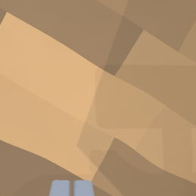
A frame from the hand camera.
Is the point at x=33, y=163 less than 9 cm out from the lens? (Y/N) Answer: N
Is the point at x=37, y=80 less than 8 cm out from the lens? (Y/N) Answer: N
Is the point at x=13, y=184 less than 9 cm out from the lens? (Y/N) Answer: N
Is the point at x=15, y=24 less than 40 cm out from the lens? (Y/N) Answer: Y
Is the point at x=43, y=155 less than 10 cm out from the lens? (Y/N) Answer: N
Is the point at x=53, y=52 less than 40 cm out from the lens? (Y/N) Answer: Y
